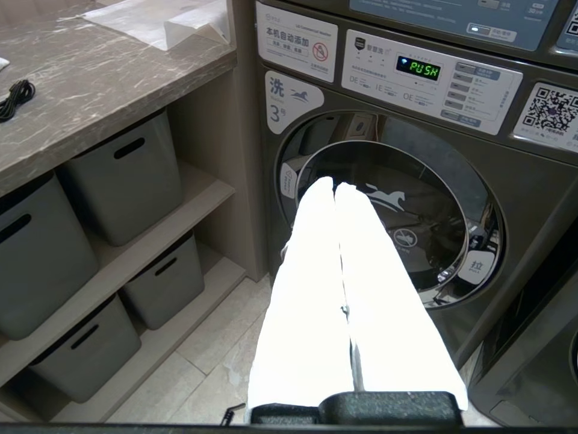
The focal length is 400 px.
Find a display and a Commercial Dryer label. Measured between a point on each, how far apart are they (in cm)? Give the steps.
Display: pixel (413, 67), depth ≈ 62.0 cm
Commercial Dryer label: pixel (295, 38), depth ≈ 71.9 cm
Gap across the image ≈ 20.7 cm
Depth gap = 71.9 - 62.0 = 9.9 cm
Distance = √(gap across the image² + depth gap²) = √(20.7² + 9.9²) = 22.9 cm
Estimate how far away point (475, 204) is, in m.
0.730
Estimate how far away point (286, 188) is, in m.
1.016
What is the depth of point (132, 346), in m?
1.181
